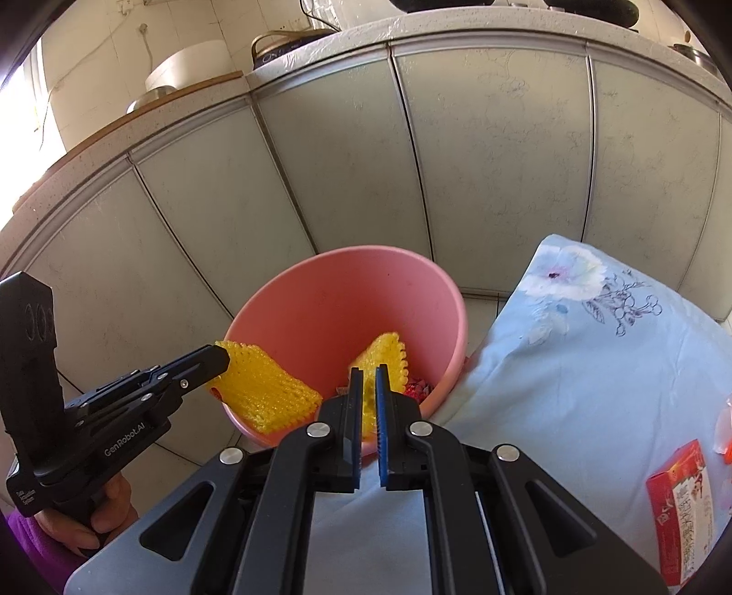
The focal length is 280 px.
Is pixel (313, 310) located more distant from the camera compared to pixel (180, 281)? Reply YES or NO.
NO.
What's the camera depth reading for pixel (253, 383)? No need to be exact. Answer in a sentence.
Pixel (253, 383) appears at a camera distance of 17cm.
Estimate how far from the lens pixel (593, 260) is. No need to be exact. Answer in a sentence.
The range from the camera to pixel (593, 260) is 20cm.
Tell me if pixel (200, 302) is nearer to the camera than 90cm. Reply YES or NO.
YES.
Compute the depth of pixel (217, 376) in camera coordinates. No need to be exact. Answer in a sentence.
The z-distance from the camera to pixel (217, 376) is 17cm.
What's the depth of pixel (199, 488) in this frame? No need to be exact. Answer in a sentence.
Pixel (199, 488) appears at a camera distance of 5cm.
